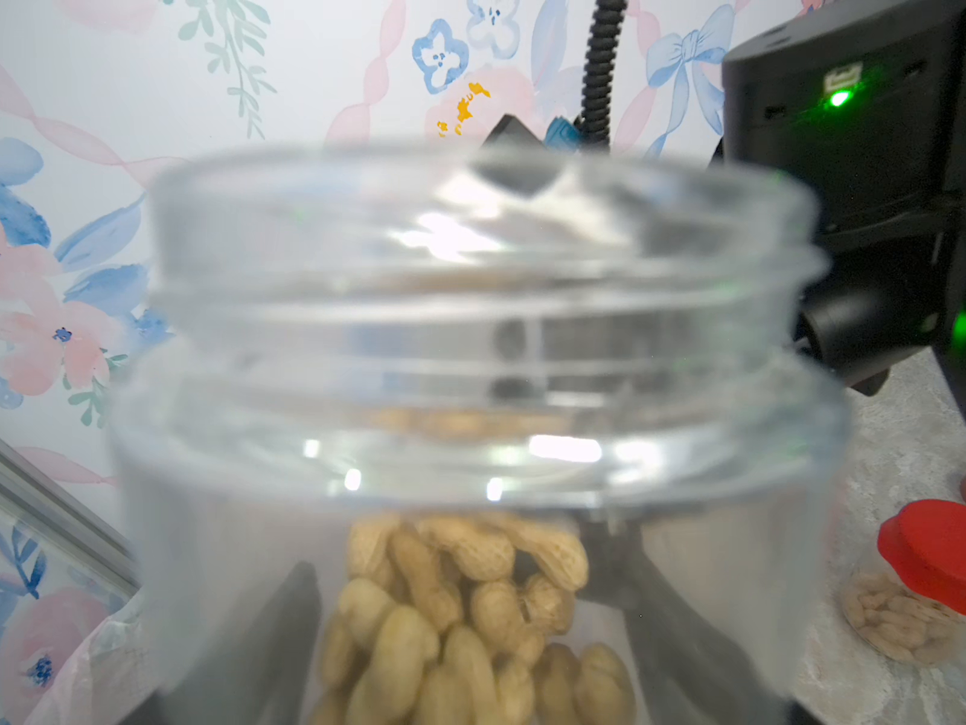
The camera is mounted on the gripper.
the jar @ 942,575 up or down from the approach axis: down
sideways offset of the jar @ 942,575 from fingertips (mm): 318 right
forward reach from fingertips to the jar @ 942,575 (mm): 122
